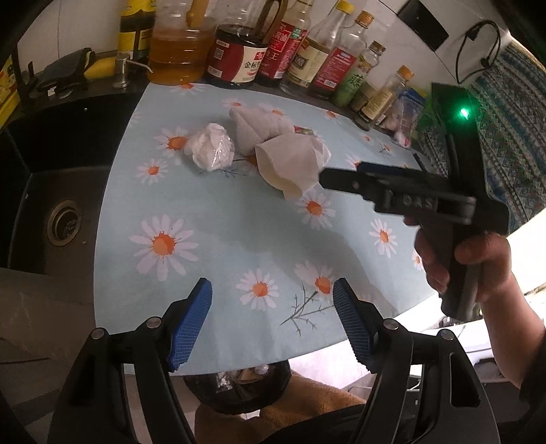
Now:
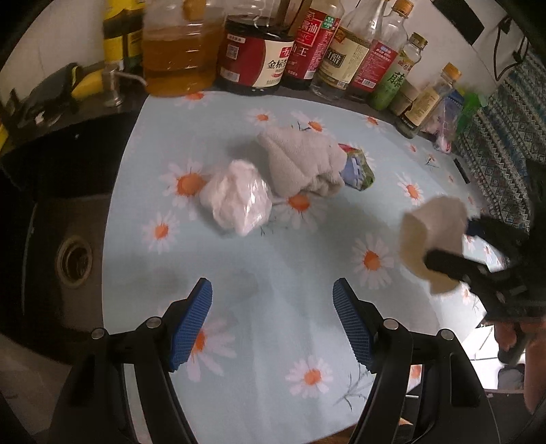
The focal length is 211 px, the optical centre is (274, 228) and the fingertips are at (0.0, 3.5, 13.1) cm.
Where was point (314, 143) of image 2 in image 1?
[269, 117]
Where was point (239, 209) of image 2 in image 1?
[211, 151]
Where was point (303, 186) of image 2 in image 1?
[257, 143]
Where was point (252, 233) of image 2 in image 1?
[218, 173]
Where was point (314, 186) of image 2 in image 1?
[266, 146]
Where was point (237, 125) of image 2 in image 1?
[216, 109]
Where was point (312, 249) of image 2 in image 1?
[263, 191]
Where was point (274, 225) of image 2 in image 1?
[235, 173]
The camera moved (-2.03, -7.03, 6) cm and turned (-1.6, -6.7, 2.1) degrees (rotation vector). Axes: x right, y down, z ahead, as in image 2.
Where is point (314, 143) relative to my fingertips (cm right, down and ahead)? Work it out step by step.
Match in image 1: (269, 117)
Lens distortion: too large to triangulate
Estimated depth ~ 16.9 cm
Right of the camera ~ 3.5 cm
Down from the camera ~ -7.3 cm
From the fingertips = (right, down, depth) - fingertips = (3.5, -7.3, 16.9) - (0.0, 3.5, 13.1) = (3.5, -10.8, 3.8) cm
Is that point where the fingertips would close? no
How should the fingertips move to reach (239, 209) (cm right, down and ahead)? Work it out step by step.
Match in image 1: (211, 151)
Lens distortion: too large to triangulate
Estimated depth ~ 14.8 cm
Right of the camera = (x - centre x) * depth / focal length = (239 - 274) * 14.8 / 211 = -2.5 cm
Down from the camera = (y - centre y) * depth / focal length = (209 - 228) * 14.8 / 211 = -1.3 cm
From the fingertips = (right, down, depth) - fingertips = (-2.5, -1.3, 14.8) - (0.0, 3.5, 13.1) = (-2.5, -4.8, 1.7) cm
Is that point where the fingertips would close? no
